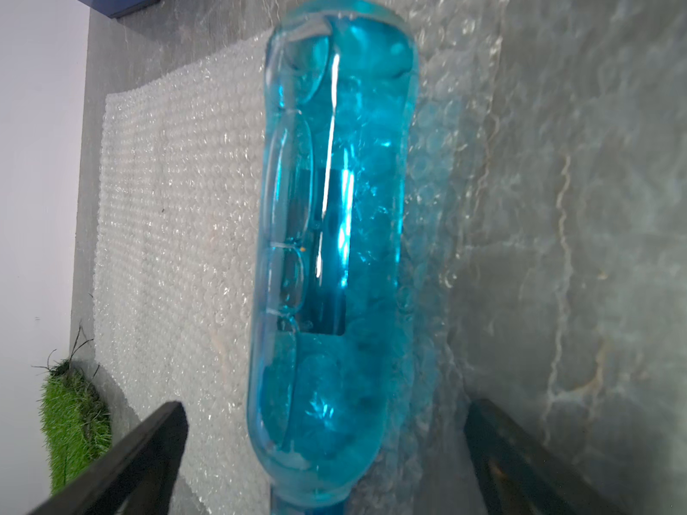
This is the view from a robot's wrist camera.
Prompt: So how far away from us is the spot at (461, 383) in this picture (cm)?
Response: 10.9 cm

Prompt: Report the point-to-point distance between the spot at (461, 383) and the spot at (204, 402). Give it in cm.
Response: 18.3 cm

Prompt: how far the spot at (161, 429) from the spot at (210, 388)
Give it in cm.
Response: 13.4 cm

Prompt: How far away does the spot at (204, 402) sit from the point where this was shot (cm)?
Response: 20.4 cm

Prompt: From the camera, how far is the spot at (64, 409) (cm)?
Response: 36.3 cm

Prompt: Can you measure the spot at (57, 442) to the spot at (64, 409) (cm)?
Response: 6.5 cm

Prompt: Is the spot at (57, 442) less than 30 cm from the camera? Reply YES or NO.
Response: NO

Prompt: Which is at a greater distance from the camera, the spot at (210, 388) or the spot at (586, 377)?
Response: the spot at (210, 388)

